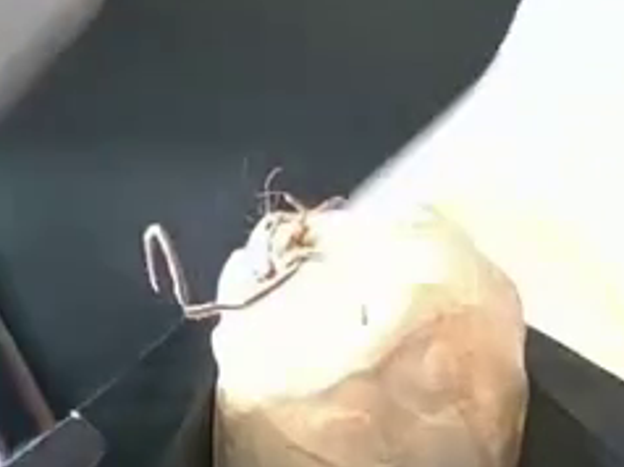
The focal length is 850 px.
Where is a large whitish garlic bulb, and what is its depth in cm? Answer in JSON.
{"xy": [373, 368], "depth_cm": 8.1}
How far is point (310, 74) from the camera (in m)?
0.228
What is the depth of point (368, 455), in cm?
8.1
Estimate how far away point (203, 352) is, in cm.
9.1
